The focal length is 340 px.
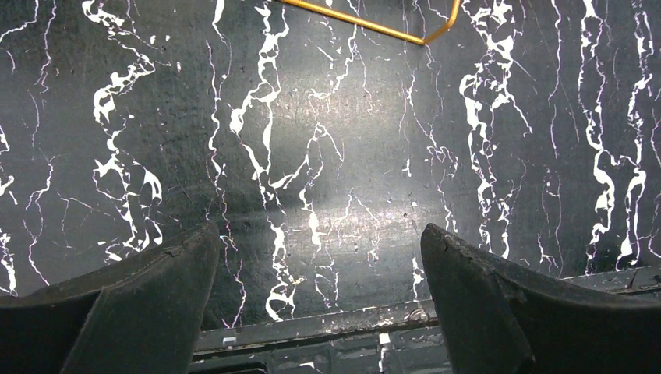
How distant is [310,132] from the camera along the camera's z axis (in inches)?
11.79

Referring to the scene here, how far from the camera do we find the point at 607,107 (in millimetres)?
344

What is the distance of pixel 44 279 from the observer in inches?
10.90

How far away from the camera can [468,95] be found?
0.319 meters

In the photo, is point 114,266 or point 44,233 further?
point 44,233

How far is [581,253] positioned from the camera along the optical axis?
14.00 inches

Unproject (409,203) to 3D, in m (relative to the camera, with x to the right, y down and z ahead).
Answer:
(0.081, 0.013, 0.320)

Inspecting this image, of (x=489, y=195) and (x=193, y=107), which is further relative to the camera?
(x=489, y=195)

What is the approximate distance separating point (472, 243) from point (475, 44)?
0.631ft

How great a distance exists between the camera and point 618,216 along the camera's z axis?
359mm

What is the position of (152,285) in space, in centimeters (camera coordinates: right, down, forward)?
(-4.7, 2.6, 9.2)

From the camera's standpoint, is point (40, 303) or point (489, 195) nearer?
point (40, 303)

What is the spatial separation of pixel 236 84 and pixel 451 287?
24.2 cm

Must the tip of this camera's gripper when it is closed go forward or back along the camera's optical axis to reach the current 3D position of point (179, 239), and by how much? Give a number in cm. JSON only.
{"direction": "back", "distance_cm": 3.0}

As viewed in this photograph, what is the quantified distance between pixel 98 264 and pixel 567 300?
325 mm

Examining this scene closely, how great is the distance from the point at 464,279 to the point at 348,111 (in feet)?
0.731

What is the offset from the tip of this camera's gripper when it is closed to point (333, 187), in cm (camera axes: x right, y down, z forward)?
(1.0, -2.0, 15.8)

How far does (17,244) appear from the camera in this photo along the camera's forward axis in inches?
10.68

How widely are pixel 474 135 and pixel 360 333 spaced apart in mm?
222

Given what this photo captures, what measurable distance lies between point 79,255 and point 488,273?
12.40 inches

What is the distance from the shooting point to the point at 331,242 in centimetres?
31.2

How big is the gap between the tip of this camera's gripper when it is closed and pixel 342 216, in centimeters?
16.3

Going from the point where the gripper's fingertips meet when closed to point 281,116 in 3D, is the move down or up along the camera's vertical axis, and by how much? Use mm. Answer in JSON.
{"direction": "up", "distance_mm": 82}

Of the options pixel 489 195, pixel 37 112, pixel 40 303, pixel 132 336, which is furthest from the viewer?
pixel 489 195

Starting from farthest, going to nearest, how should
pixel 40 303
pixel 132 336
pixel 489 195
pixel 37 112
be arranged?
1. pixel 489 195
2. pixel 37 112
3. pixel 132 336
4. pixel 40 303

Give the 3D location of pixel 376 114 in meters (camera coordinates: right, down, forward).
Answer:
(0.048, -0.070, 0.307)

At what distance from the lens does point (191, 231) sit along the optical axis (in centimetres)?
12.8
